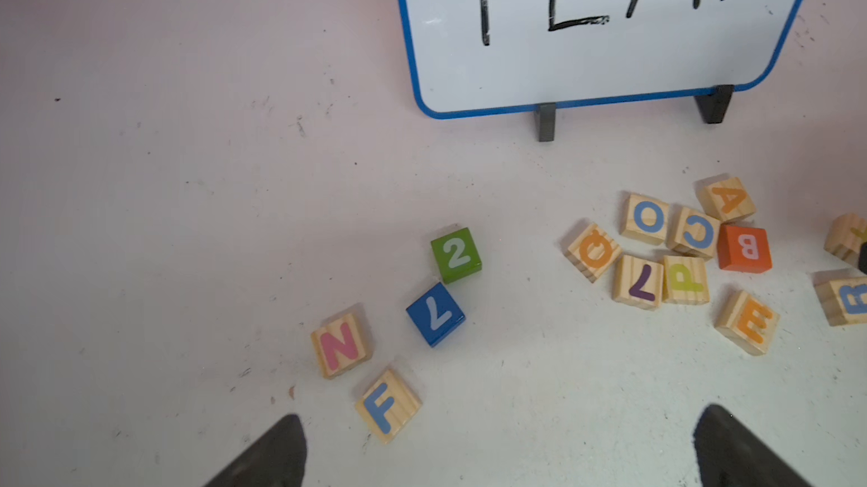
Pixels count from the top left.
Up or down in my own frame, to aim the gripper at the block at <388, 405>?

down

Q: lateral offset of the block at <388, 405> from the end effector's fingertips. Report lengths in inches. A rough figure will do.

2 left

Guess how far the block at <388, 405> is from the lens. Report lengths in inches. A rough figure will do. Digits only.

9

